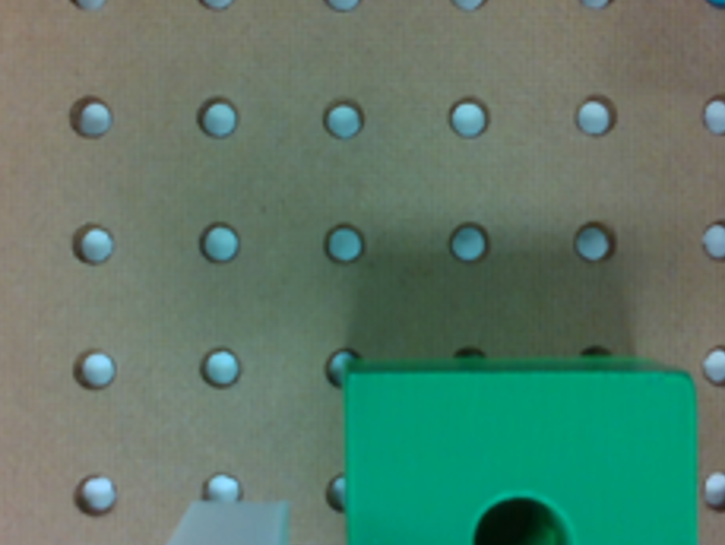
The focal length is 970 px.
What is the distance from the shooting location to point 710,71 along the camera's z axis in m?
0.194

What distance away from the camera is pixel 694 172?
0.637 feet

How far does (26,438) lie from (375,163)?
0.285 ft

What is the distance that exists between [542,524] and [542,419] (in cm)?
2.5

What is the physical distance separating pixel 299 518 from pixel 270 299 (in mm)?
44

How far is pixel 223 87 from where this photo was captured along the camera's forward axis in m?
0.190

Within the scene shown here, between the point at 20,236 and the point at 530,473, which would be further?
the point at 20,236

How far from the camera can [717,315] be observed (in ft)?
0.638

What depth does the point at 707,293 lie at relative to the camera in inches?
7.65

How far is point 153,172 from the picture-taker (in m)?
0.189

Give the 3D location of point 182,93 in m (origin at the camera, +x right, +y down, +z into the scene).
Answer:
(-0.035, -0.035, 0.189)

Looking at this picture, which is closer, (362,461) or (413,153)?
(362,461)

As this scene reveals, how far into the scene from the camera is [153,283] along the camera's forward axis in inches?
7.46

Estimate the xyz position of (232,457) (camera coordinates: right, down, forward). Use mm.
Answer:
(-26, 37, 191)

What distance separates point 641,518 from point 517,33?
9.4cm

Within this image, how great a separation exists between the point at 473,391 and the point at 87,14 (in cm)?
10.4

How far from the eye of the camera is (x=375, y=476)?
162mm

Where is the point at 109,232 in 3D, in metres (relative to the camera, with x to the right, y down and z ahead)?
(-0.050, -0.008, 0.189)

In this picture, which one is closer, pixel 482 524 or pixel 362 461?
pixel 362 461

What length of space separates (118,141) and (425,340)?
0.072 m

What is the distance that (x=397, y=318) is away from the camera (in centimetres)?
19.2
